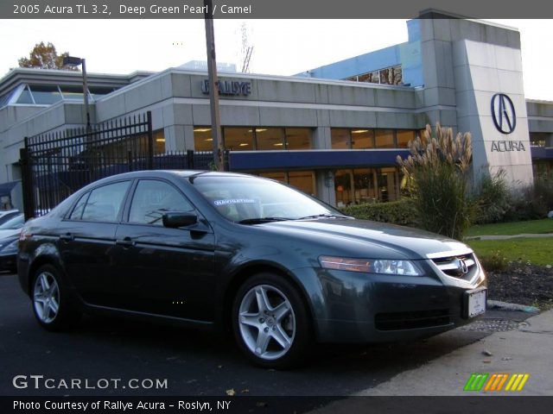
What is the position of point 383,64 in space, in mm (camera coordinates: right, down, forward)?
(6605, -8851, 37500)

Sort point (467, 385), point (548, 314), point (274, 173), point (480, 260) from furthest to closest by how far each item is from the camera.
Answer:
point (274, 173) > point (480, 260) > point (548, 314) > point (467, 385)

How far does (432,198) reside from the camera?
9.41 metres

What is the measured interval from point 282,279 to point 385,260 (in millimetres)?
775

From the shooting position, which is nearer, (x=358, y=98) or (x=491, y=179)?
(x=491, y=179)

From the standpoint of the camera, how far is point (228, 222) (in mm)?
4949

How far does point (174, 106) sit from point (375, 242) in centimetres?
1767

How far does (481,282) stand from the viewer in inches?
195

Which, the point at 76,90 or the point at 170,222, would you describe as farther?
the point at 76,90

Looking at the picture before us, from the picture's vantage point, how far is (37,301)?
6457 millimetres

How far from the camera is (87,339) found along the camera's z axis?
594cm

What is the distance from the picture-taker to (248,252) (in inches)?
184

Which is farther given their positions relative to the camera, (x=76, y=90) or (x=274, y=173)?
(x=76, y=90)

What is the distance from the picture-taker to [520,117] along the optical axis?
97.5ft

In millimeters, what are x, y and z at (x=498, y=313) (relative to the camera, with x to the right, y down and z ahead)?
(2385, 1148, 6520)

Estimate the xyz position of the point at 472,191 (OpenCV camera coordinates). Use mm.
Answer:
(3455, -267, 10695)

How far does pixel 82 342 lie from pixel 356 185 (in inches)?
890

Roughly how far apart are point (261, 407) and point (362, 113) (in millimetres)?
24706

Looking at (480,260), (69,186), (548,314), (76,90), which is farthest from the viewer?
(76,90)

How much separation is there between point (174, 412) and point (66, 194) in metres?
8.77

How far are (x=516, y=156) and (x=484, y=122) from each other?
2.49m

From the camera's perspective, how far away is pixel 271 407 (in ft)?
12.7

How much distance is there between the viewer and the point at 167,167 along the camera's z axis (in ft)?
41.4
